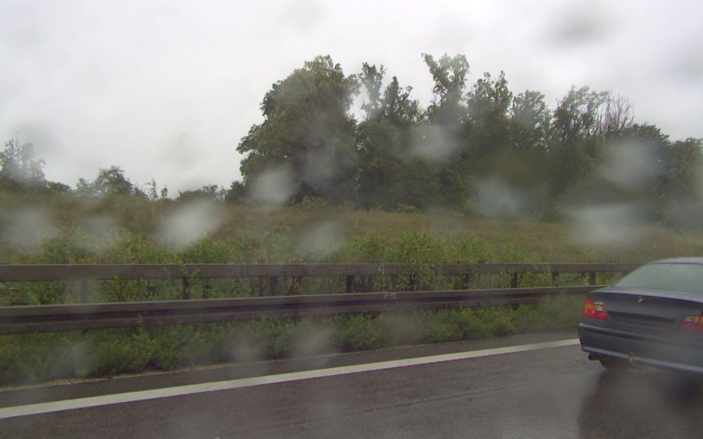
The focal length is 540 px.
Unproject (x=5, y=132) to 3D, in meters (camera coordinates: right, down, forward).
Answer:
(-10.98, -2.68, 16.22)

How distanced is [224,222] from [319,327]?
3100 centimetres

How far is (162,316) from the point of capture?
650 centimetres

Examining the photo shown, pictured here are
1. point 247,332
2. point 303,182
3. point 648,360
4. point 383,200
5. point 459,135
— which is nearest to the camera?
point 648,360

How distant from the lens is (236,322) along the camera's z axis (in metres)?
7.15

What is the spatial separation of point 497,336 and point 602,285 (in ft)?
10.6

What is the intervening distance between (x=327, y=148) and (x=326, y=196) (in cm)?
928

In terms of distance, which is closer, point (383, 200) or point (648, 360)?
point (648, 360)

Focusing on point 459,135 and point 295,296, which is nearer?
point 295,296

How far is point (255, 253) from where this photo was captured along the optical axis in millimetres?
8183

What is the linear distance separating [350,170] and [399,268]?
59257mm

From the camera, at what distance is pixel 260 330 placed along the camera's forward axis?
6.91 metres

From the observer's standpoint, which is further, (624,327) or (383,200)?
(383,200)

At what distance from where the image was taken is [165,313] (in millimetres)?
6527

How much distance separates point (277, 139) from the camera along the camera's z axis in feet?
181

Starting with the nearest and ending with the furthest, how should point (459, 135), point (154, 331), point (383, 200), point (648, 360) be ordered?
point (648, 360) → point (154, 331) → point (383, 200) → point (459, 135)

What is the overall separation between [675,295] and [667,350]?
51cm

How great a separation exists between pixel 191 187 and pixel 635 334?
39818 mm

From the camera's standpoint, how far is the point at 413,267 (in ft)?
29.9

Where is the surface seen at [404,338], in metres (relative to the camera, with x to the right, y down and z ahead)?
(0.82, 1.80, 8.57)

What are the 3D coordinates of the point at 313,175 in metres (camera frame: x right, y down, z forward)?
(-4.17, -4.49, 57.73)

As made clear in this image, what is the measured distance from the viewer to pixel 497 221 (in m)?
57.6

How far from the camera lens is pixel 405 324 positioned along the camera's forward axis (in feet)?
28.1
